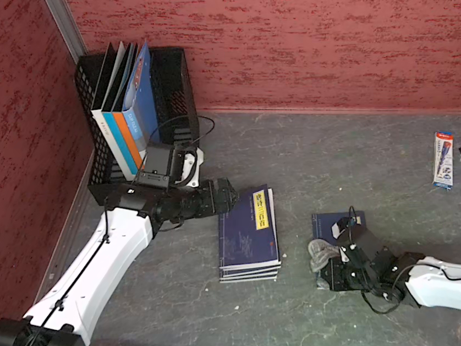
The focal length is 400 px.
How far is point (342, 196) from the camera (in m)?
1.048
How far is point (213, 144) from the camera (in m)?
1.162
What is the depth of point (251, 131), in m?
1.194
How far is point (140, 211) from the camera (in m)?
0.557
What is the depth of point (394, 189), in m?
1.060
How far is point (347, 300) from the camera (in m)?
0.878
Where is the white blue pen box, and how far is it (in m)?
(443, 140), 1.155 m
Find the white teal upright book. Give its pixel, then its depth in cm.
(103, 112), 80.5 cm
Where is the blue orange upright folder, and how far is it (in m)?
(141, 107), 0.836 m
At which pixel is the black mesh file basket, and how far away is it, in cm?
(179, 112), 115.8 cm
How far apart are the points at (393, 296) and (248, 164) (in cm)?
57.4
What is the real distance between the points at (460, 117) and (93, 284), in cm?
112.5
